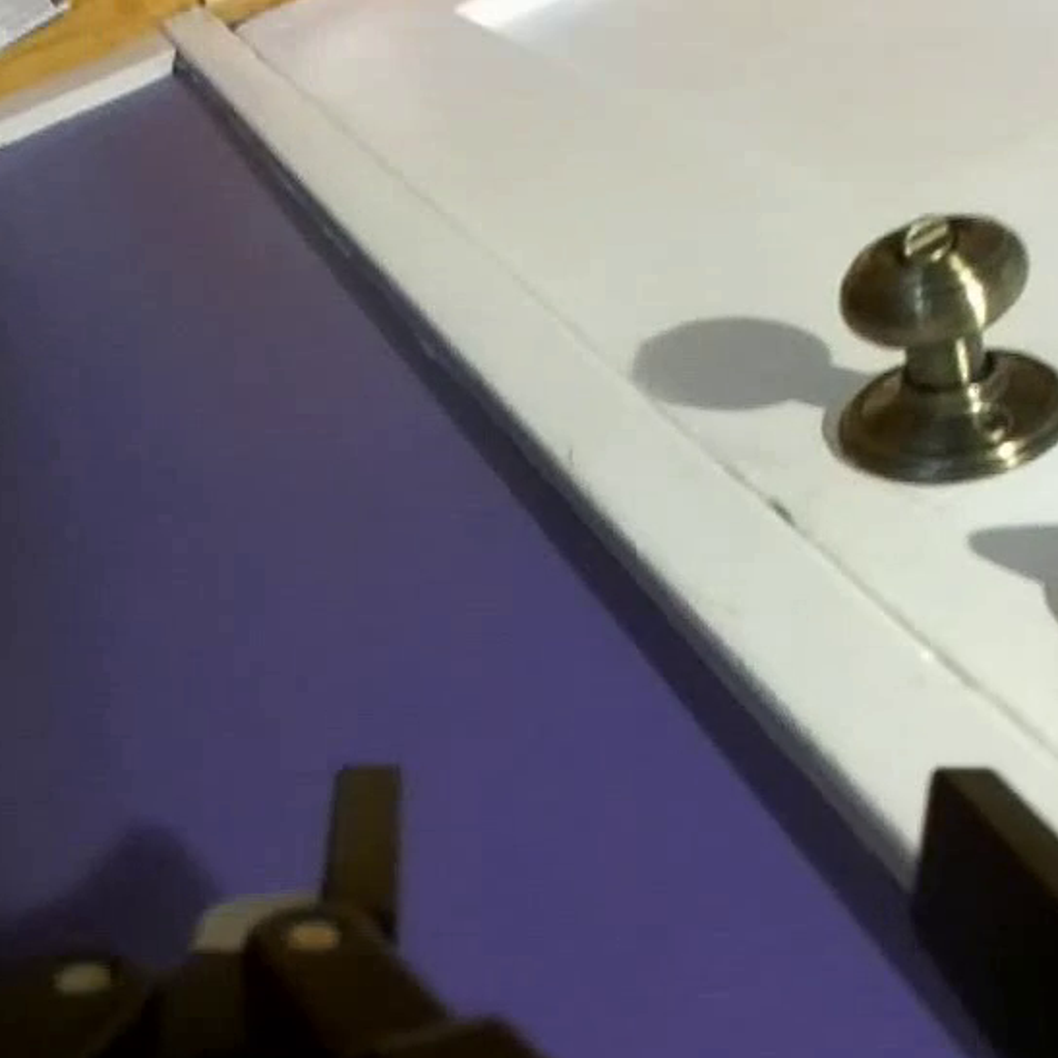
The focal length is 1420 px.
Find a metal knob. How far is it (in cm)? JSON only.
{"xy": [960, 414], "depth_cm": 42.4}
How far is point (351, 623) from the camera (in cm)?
45.3
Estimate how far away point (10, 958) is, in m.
0.39
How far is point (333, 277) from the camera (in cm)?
67.1
